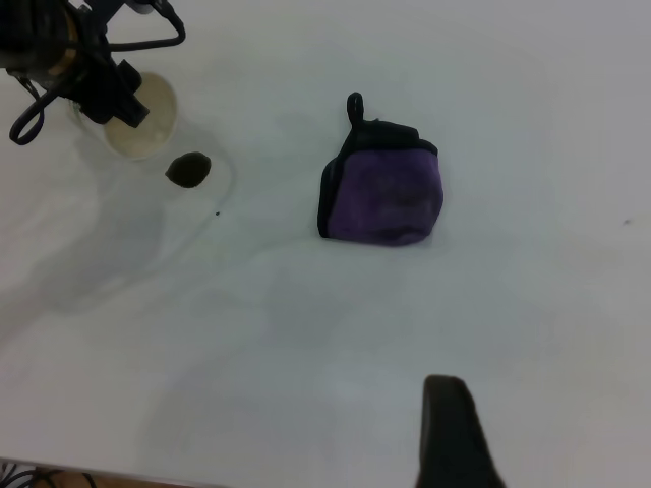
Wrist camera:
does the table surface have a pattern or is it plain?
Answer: It's plain and pale, with soft shadows and a few small dark specks.
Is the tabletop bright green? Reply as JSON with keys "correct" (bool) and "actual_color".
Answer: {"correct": false, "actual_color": "white/light grey"}
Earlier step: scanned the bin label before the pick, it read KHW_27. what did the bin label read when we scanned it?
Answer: KHW_27
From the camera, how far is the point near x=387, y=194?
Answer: Depth: 56.0 cm.
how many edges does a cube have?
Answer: A cube has 12 edges.
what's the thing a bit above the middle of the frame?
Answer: small purple pouch with black trim
